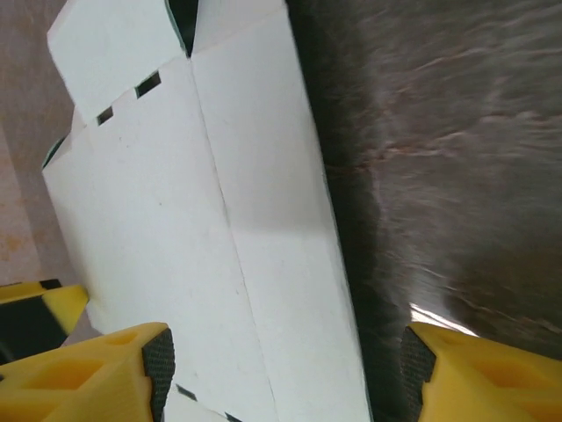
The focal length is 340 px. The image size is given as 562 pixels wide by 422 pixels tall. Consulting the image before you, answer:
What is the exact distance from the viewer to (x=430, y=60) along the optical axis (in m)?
0.09

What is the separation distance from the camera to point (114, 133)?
6.35 inches

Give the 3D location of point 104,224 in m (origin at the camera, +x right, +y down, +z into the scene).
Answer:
(-0.106, 0.010, 0.202)

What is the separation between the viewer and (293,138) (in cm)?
10.2

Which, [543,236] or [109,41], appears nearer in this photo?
[543,236]

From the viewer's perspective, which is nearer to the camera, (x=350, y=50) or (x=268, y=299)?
(x=350, y=50)

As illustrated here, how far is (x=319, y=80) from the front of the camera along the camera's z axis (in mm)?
109

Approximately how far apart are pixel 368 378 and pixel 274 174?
83 mm

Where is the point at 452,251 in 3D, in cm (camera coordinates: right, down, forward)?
(4.6, 1.2, 9.3)

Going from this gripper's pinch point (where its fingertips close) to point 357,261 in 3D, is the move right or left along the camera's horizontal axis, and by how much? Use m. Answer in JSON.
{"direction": "right", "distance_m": 0.024}

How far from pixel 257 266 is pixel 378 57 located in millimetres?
76

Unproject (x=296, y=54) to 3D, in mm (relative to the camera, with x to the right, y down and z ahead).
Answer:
(3, -44, 97)

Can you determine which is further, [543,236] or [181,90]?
[181,90]

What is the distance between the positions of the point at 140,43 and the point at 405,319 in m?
0.14

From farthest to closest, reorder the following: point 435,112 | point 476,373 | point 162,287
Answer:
point 162,287 > point 435,112 > point 476,373

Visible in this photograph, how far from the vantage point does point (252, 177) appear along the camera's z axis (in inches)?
4.45

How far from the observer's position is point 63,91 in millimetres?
276

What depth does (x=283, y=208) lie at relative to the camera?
108mm

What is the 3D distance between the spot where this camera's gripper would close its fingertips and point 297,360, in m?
0.03

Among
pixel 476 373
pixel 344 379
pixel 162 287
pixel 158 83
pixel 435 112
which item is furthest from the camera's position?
pixel 162 287

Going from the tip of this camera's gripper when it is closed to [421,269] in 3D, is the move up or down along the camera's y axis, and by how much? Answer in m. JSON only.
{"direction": "up", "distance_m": 0.017}

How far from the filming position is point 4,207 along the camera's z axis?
57.2 centimetres

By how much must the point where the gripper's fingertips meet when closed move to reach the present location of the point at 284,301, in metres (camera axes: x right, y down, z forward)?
(0.000, -0.004, 0.022)

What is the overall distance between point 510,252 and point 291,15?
0.09m

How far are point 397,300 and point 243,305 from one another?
0.06 metres

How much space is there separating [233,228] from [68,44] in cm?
12.3

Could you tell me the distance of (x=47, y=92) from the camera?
30.7cm
